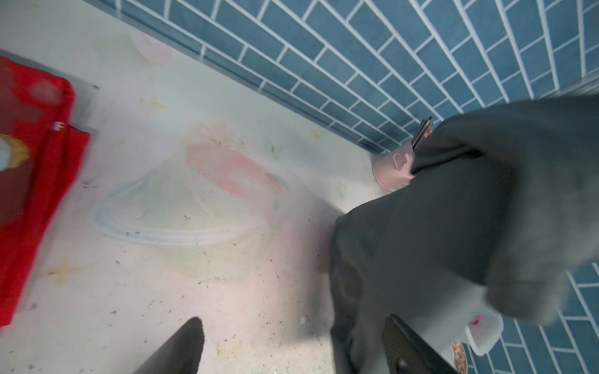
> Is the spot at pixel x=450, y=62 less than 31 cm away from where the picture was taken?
No
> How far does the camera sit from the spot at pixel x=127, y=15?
Looks like 33.4 cm.
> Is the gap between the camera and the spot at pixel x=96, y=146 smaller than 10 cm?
No
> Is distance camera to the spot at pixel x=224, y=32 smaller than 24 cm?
No
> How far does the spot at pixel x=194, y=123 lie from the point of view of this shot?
About 32.5 cm from the camera.
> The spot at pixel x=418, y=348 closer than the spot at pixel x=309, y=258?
Yes
